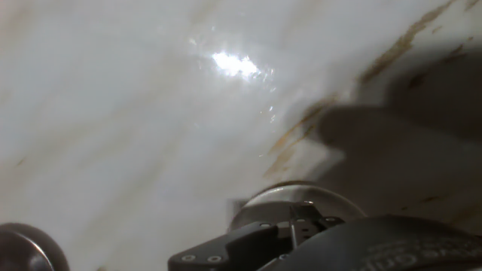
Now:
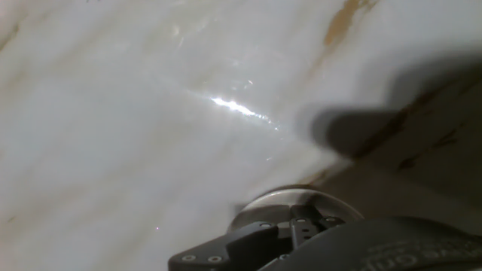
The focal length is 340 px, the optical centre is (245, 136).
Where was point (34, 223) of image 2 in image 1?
[44, 164]
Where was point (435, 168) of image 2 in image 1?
[445, 84]
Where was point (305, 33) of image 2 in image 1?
out of view
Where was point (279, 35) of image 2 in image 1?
out of view
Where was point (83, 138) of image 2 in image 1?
[91, 74]
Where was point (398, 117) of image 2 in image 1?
[406, 34]
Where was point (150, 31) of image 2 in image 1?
out of view
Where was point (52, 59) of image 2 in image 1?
out of view
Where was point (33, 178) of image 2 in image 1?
[42, 118]
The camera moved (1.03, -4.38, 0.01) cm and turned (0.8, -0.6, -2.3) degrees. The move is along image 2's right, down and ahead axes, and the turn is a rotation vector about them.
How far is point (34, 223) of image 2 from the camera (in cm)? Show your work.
Match in image 1: (44, 164)
Lens distortion: small
Without the rotation = (44, 164) rotated by (-0.8, 0.6, 2.3) degrees = (48, 161)
Disparity in y = 161 - 223 = -62 px
Pixels from centre = 161 - 136 = 25 px
Depth = (focal length × move down - pixels from centre × move ahead) / disparity = (340 × (-4.38) - 25 × 0.01) / (-62) = (-1489.2 - 0.25) / (-62) = -1489.45 / (-62) = 24.0 cm
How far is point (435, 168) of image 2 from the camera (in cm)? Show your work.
Match in image 1: (445, 84)
Lens distortion: small
Without the rotation = (445, 84) rotated by (-0.8, 0.6, 2.3) degrees = (451, 97)
Disparity in y = 97 - 168 = -71 px
Pixels from centre = 97 - 136 = -39 px
Depth = (focal length × move down - pixels from centre × move ahead) / disparity = (340 × (-4.38) - (-39) × 0.01) / (-71) = (-1489.2 - (-0.39)) / (-71) = -1488.81 / (-71) = 21.0 cm
